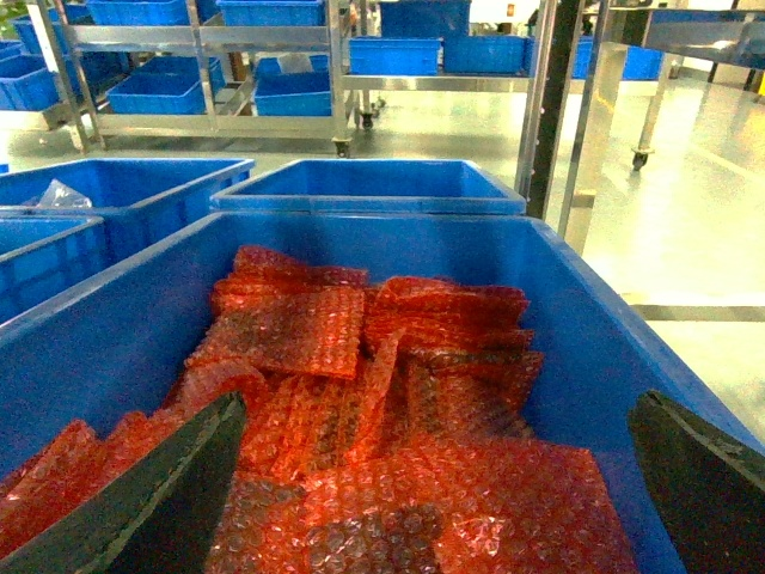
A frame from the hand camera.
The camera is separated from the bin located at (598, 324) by 29.6 centimetres.
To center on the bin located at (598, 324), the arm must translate right.
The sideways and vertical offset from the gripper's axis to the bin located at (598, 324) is 11.7 centimetres to the right and 9.3 centimetres down.
